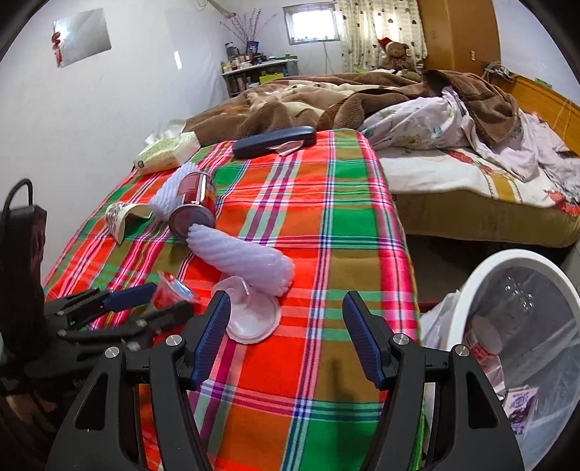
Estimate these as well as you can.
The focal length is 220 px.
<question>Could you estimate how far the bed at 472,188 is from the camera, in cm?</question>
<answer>41.0</answer>
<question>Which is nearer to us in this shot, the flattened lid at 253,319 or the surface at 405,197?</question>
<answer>flattened lid at 253,319</answer>
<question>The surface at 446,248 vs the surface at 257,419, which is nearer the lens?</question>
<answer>surface at 257,419</answer>
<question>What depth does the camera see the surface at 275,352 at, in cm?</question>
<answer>13.9</answer>
